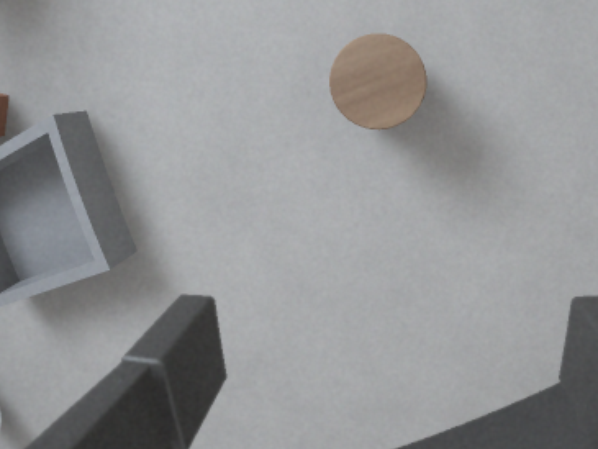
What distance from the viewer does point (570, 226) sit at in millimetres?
240

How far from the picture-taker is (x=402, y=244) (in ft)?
0.86

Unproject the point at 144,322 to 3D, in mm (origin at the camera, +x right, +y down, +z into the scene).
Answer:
(-101, 63, 307)

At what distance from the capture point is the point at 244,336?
0.969 feet

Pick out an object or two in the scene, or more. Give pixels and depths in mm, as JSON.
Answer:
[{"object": "tray", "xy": [38, 213], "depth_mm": 300}, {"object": "cylinder", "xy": [377, 81], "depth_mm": 191}]

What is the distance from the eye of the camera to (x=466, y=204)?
249 millimetres

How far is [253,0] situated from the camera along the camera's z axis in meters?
0.24

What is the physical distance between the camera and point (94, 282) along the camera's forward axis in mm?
308

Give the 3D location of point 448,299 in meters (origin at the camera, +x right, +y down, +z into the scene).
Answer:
(0.082, 0.042, 0.265)

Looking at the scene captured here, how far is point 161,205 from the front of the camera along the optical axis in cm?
28.3

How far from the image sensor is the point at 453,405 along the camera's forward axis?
0.28 meters
